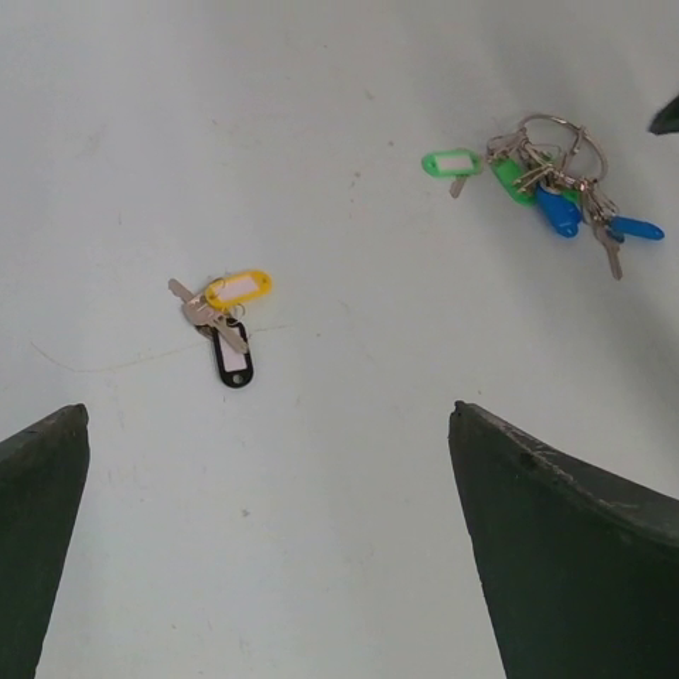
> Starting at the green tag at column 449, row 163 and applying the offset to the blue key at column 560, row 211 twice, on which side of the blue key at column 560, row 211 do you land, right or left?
right
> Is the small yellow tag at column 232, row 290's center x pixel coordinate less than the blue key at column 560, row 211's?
yes
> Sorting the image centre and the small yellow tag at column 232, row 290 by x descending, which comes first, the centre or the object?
the centre
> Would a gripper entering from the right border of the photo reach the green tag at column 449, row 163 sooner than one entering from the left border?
yes
